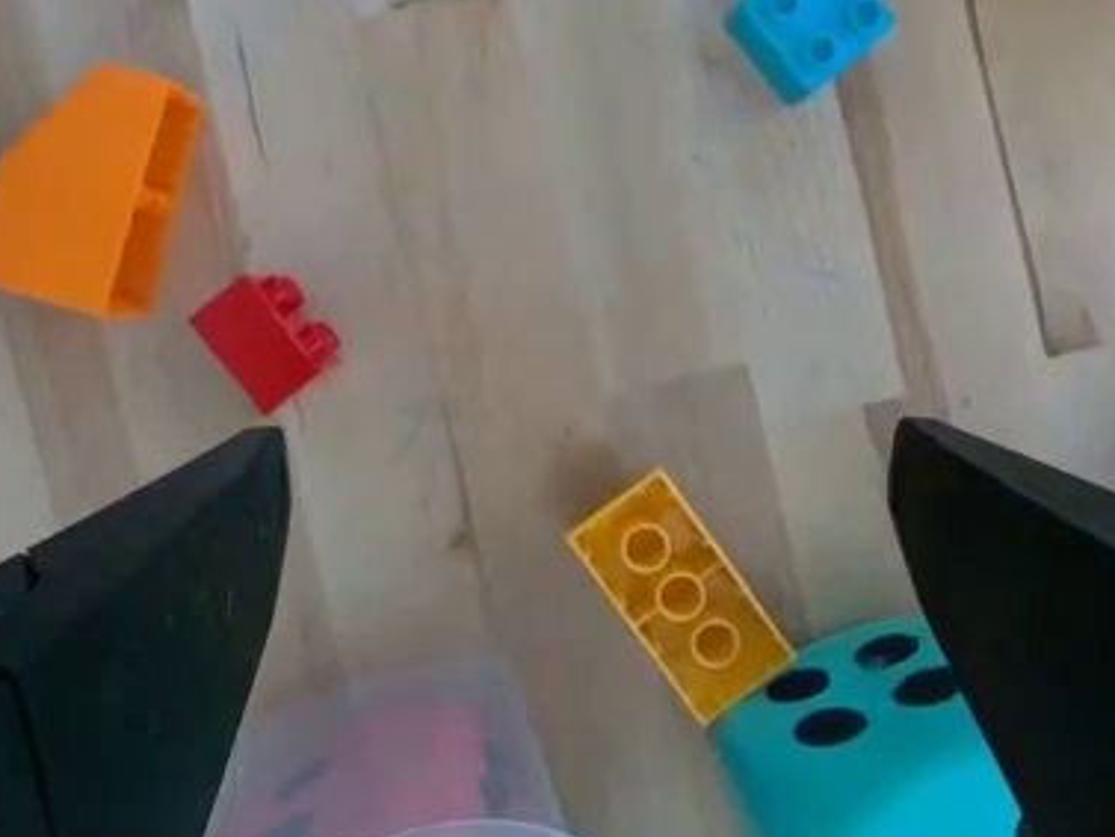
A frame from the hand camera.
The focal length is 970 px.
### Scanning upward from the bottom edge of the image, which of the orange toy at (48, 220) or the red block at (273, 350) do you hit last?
The orange toy

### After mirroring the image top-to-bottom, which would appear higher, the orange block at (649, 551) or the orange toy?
The orange block

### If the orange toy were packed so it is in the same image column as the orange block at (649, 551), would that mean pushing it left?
No

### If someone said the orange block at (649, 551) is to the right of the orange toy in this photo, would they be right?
Yes

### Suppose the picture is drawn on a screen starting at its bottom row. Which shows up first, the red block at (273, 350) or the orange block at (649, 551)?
The orange block

